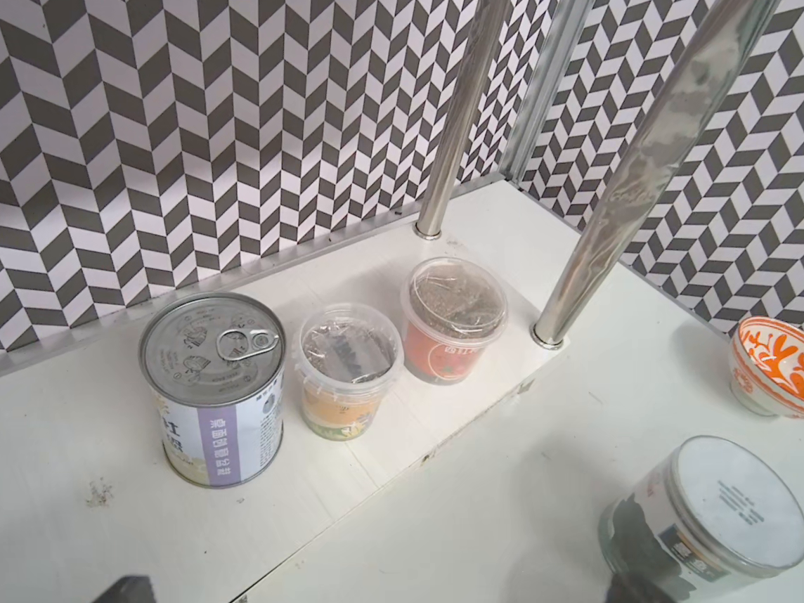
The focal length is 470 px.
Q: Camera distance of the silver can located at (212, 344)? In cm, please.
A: 25.1
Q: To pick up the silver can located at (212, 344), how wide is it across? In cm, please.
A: 6.2
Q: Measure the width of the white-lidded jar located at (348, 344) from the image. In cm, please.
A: 6.1
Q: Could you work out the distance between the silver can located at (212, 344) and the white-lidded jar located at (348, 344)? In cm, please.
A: 8.3
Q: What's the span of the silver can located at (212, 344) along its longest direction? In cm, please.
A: 10.6
